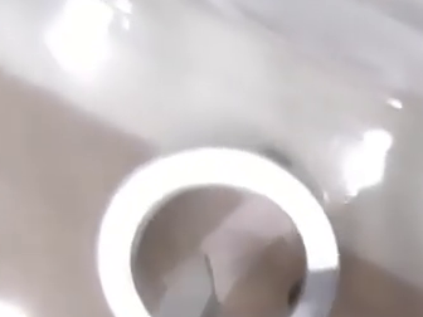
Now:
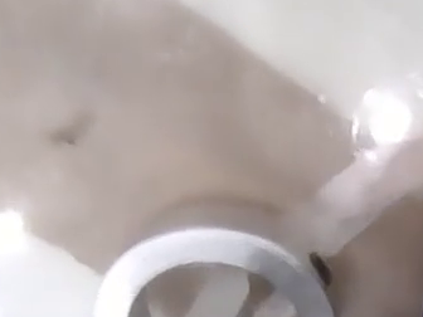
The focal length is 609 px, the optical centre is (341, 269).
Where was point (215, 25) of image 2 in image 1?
[97, 113]
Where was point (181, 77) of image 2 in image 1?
[73, 159]
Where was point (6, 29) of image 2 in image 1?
out of view
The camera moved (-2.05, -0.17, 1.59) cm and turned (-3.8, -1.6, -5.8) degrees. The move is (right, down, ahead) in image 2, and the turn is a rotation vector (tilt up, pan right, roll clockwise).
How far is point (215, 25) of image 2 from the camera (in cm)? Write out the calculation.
In image 1: (97, 113)
Lens distortion: small
With the camera's turn undone = (97, 113) rotated by (3.8, 1.6, 5.8) degrees = (131, 48)
Shift in x = 131 - 215 = -84 px
Pixels from centre = 131 - 341 = -210 px
Depth = (focal length * move right - pixels from centre * move ahead) / shift = (609 * (-2.05) - (-210) * 1.59) / (-84) = (-1248.45 - (-333.9)) / (-84) = -914.55 / (-84) = 10.9 cm
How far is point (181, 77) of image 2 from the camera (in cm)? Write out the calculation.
In image 1: (73, 159)
Lens distortion: small
With the camera's turn undone = (73, 159) rotated by (3.8, 1.6, 5.8) degrees = (104, 92)
Shift in x = 104 - 181 = -77 px
Pixels from centre = 104 - 341 = -237 px
Depth = (focal length * move right - pixels from centre * move ahead) / shift = (609 * (-2.05) - (-237) * 1.59) / (-77) = (-1248.45 - (-376.83)) / (-77) = -871.62 / (-77) = 11.3 cm
